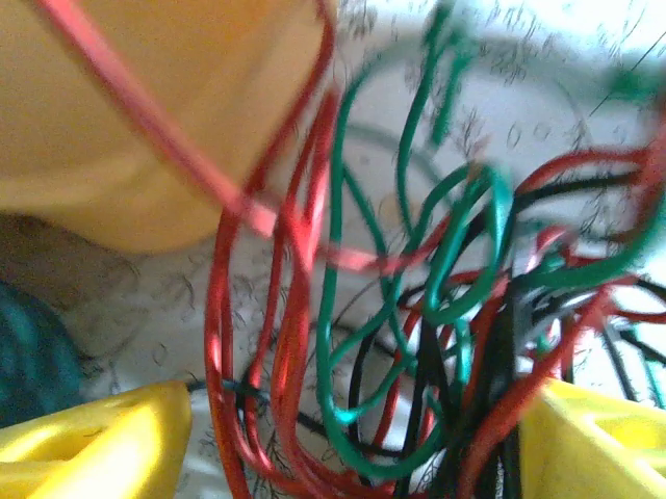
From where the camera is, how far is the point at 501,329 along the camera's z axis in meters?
0.072

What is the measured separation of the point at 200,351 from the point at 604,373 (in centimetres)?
13.0

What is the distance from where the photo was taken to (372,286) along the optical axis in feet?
0.459

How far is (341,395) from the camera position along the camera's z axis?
128 millimetres

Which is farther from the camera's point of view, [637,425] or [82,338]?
[82,338]

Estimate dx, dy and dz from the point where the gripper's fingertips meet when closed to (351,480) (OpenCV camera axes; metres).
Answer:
(0.002, 0.030, 0.018)

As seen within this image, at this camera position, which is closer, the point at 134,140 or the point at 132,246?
the point at 132,246

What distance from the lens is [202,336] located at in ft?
0.444

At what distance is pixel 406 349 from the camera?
0.123 metres

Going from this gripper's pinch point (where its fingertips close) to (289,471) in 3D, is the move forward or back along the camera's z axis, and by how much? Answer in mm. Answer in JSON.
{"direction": "forward", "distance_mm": 27}

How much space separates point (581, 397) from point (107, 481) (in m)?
0.083

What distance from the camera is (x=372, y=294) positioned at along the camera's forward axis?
0.139 m

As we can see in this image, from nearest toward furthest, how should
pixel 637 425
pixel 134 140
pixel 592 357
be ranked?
pixel 637 425
pixel 592 357
pixel 134 140

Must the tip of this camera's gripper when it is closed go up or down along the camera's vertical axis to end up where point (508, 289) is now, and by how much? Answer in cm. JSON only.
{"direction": "up", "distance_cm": 2.7}

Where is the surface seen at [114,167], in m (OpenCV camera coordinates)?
(-0.045, -0.017, 0.082)

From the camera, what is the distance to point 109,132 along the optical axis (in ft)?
0.532

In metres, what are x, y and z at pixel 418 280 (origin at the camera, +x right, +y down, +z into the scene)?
(0.028, 0.010, 0.137)

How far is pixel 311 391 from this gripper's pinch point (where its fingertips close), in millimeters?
38

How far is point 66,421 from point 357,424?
0.252ft

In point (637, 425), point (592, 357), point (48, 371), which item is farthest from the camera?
point (592, 357)

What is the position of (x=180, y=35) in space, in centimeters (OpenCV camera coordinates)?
(-7.0, -9.6, 18.0)

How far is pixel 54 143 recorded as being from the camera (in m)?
0.161

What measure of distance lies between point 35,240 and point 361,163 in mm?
126

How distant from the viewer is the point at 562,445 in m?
0.065

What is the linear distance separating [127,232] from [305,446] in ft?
0.274

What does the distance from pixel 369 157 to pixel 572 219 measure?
0.077 meters
